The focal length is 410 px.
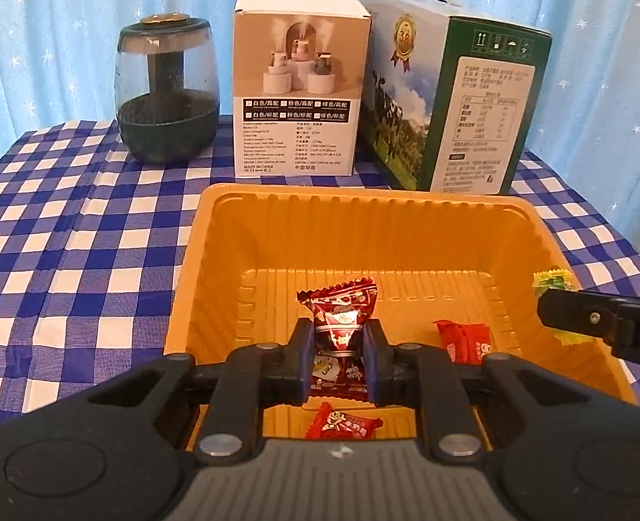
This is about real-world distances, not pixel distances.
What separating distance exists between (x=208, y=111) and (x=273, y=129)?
0.290ft

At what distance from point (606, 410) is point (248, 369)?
76 millimetres

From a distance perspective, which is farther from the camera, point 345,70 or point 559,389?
point 345,70

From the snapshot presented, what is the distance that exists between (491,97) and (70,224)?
0.426m

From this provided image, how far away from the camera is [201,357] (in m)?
0.216

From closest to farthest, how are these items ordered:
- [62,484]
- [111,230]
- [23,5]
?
[62,484] < [111,230] < [23,5]

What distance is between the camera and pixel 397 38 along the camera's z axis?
36.0cm

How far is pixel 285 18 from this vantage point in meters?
0.330

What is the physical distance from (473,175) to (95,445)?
0.408 metres

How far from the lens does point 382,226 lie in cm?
31.4

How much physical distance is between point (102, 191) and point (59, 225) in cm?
6.8

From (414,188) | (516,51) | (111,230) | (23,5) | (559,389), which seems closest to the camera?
(559,389)

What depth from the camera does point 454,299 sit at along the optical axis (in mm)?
322

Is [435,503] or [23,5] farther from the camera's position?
[23,5]

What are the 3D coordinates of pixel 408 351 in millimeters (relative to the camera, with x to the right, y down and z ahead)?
(23, 24, 103)

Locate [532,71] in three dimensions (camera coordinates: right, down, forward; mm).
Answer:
(204, -179, 323)

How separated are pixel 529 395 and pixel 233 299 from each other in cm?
24.4

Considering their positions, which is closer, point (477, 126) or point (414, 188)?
point (477, 126)

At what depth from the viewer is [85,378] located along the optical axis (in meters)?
0.242

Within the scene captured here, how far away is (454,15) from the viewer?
0.278m

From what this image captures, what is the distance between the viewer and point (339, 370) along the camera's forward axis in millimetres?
143

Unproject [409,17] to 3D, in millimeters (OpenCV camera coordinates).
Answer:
(83, -229, 329)

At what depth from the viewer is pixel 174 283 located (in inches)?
12.35
